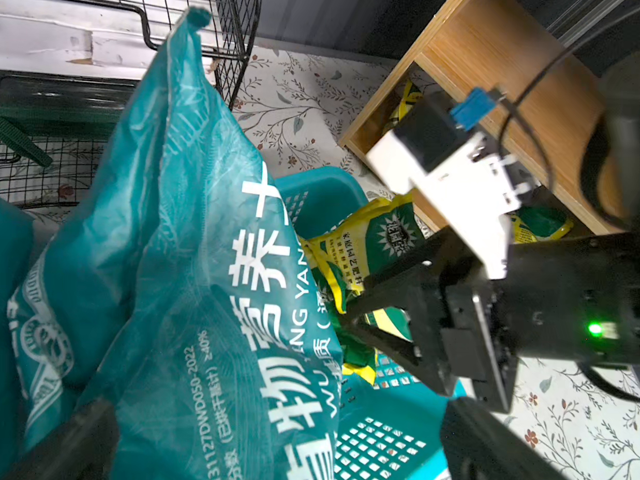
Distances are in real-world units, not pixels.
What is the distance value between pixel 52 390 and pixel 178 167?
8.0 centimetres

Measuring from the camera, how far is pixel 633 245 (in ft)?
0.54

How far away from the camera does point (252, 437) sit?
12.9 centimetres

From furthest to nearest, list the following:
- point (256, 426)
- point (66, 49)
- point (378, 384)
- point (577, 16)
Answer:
point (577, 16) → point (378, 384) → point (66, 49) → point (256, 426)

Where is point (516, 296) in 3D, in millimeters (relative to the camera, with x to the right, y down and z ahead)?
(93, 25, 184)

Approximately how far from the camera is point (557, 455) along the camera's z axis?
1.614 feet

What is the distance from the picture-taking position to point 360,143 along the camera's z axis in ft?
1.67

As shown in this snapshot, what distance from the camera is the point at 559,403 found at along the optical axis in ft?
1.72

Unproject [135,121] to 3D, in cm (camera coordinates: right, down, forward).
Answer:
(-6.2, -3.7, 10.8)

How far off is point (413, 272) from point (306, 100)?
393mm

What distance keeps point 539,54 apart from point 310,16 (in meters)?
0.33

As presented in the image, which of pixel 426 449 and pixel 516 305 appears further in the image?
pixel 426 449

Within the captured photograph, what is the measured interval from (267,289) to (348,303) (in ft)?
0.28

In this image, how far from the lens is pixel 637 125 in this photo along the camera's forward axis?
4.94 inches

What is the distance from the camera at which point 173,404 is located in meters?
0.13

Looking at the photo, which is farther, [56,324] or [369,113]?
[369,113]

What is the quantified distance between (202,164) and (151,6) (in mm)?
158

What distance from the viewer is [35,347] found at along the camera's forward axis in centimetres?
10.6

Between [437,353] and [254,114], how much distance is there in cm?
38.1

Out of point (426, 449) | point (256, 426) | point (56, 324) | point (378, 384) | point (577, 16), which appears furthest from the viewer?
point (577, 16)

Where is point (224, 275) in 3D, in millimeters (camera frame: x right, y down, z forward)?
(-46, 16, 164)

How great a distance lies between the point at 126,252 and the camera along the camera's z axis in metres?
0.11

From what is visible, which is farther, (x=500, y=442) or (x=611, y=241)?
(x=611, y=241)
